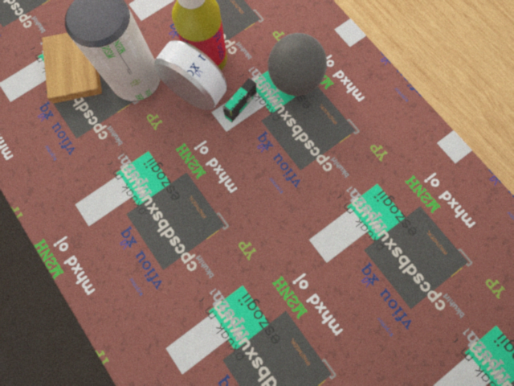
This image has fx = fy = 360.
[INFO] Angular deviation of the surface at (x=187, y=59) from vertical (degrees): 83
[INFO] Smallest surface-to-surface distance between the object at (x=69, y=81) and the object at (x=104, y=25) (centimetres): 1.4
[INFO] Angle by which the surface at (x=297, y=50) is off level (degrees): 7
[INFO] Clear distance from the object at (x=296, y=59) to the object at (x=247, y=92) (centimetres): 1.8
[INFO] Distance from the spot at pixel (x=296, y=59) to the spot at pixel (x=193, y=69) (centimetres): 11.5
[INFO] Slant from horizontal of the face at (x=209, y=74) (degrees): 45
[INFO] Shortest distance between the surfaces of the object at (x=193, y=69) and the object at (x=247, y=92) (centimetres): 0.8
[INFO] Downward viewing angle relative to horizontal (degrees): 77
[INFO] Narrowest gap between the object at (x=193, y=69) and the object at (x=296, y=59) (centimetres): 5.4
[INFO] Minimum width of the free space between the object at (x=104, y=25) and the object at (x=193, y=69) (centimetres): 0.7
